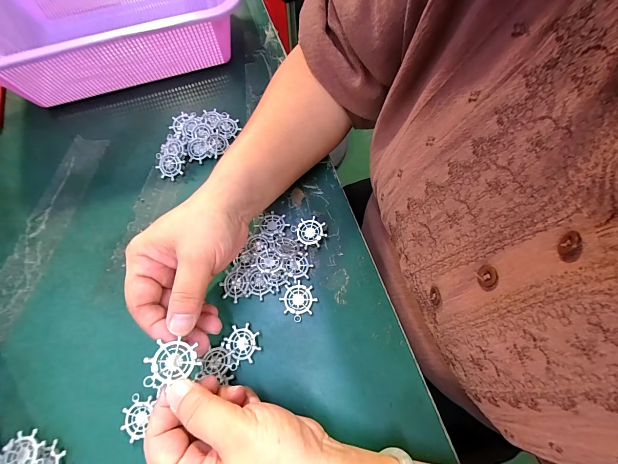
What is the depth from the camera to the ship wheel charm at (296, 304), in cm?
26.4
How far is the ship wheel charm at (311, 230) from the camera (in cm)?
28.8
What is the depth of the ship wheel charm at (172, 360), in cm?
19.1
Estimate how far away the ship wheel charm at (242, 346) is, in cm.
25.0
